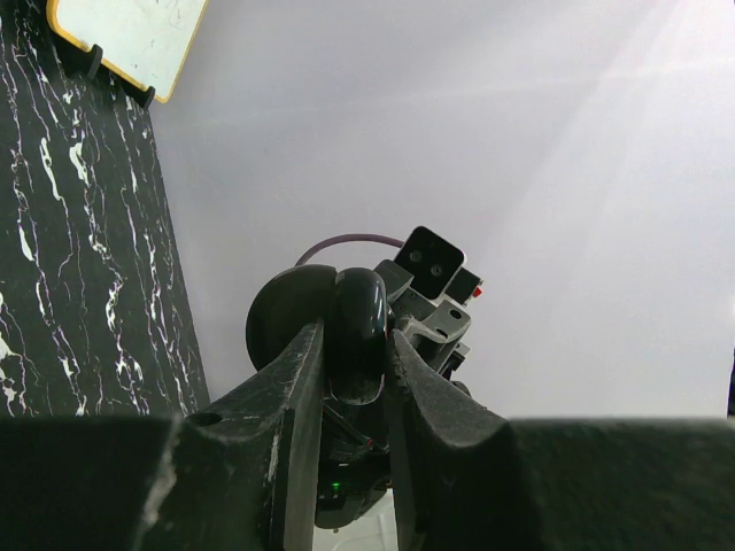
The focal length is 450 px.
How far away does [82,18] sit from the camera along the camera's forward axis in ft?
1.290

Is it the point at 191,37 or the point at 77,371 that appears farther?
the point at 191,37

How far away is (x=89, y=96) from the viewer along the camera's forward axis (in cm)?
46.8

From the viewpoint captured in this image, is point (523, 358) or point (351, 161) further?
point (523, 358)

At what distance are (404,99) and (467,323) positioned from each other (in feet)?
1.769

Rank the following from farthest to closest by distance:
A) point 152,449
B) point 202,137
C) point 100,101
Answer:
1. point 202,137
2. point 100,101
3. point 152,449

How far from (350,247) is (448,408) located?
25.98 inches

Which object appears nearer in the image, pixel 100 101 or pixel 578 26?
pixel 100 101

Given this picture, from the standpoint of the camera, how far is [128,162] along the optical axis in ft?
1.786

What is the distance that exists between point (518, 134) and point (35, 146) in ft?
2.141

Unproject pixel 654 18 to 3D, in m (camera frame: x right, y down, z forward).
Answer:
(0.479, -0.422, 0.723)

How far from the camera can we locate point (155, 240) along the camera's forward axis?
595 mm

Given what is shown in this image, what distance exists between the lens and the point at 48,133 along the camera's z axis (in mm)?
385

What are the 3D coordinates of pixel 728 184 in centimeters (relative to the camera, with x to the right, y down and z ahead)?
(63.7, -16.3, 76.7)

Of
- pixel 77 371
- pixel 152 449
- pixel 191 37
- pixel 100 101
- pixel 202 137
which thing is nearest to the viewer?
pixel 152 449

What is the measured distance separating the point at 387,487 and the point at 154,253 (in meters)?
0.419

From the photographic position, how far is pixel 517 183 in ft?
2.431

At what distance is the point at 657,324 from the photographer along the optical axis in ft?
2.604

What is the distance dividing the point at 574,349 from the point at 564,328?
0.044 metres

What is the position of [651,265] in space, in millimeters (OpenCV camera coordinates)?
(510, -23, 778)

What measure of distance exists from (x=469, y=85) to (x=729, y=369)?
70.2cm

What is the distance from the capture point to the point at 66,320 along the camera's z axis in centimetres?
36.6

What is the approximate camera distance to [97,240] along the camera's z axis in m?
0.440
